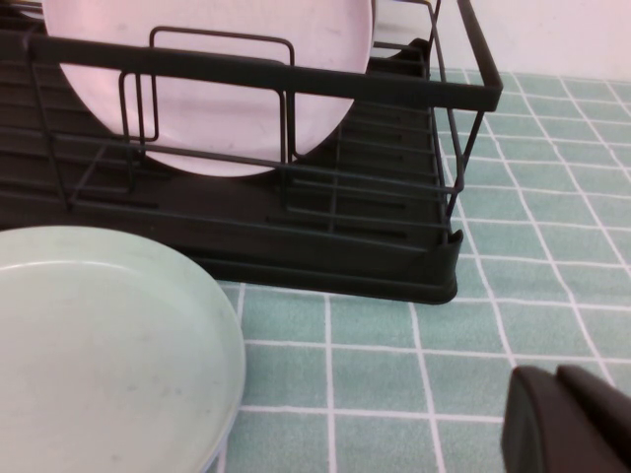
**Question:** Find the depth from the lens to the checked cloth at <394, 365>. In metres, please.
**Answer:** Maybe 0.318 m.

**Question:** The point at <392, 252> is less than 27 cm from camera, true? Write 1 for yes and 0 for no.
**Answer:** 0

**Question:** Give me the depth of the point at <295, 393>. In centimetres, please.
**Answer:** That's 29.8 cm.

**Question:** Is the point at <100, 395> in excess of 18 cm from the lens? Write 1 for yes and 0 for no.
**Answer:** 1

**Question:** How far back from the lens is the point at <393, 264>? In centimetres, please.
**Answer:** The point at <393, 264> sits about 35.9 cm away.

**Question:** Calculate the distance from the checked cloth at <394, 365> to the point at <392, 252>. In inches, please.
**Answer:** I'd say 3.0 in.

